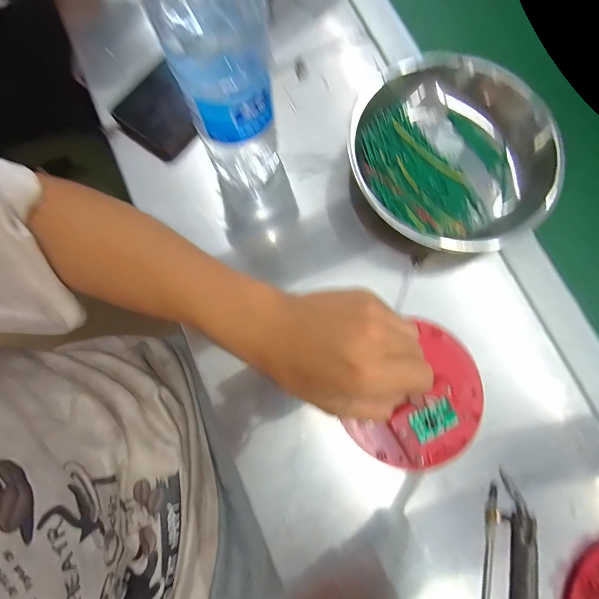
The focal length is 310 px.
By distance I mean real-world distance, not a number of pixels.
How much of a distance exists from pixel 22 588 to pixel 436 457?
26.4 centimetres

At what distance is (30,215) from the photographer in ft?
0.755

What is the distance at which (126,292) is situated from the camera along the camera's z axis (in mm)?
246

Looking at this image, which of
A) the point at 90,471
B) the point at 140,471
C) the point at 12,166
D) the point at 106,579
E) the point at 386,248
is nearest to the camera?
the point at 106,579

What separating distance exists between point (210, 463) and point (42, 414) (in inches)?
6.81

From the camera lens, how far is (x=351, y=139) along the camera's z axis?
27.3 cm

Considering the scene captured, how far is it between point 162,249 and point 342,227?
0.663 feet

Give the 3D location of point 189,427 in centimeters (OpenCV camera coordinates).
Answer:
(-12.3, 14.3, 34.7)

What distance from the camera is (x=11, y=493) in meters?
0.180

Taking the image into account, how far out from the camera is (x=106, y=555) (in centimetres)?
22.3

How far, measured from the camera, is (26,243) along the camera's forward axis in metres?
0.222

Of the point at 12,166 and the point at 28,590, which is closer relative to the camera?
the point at 28,590

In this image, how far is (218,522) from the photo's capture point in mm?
343

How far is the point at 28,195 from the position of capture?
0.231 meters

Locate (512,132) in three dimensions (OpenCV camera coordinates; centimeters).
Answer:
(19.2, -15.0, 28.1)

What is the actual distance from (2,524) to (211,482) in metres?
0.203

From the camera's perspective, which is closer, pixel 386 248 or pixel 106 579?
pixel 106 579

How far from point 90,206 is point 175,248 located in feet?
0.251

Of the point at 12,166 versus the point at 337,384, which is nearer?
the point at 337,384

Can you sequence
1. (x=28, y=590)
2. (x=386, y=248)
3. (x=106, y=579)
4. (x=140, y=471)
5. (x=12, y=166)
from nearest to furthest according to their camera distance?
1. (x=28, y=590)
2. (x=106, y=579)
3. (x=12, y=166)
4. (x=140, y=471)
5. (x=386, y=248)

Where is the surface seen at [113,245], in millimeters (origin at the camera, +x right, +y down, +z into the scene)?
(-146, -42, 244)

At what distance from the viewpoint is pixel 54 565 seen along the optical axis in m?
0.182
